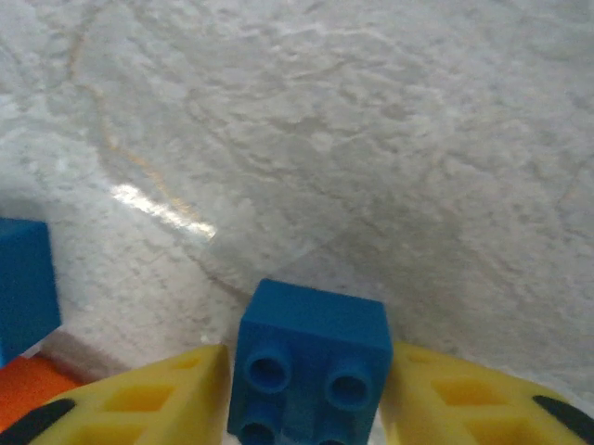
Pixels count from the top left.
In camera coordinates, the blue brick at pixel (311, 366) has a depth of 7.3 centimeters.
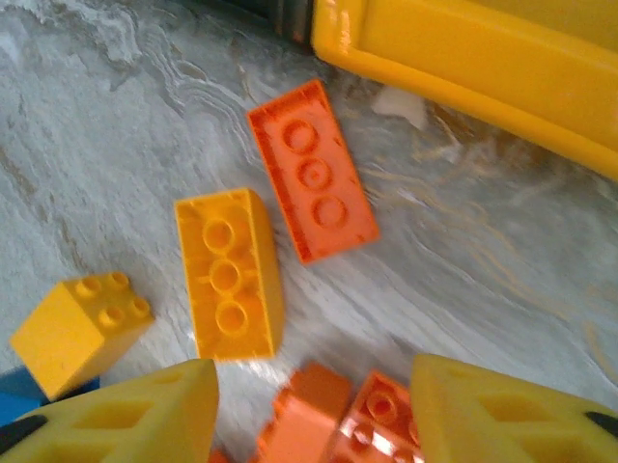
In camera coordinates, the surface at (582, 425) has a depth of 5.9 centimeters.
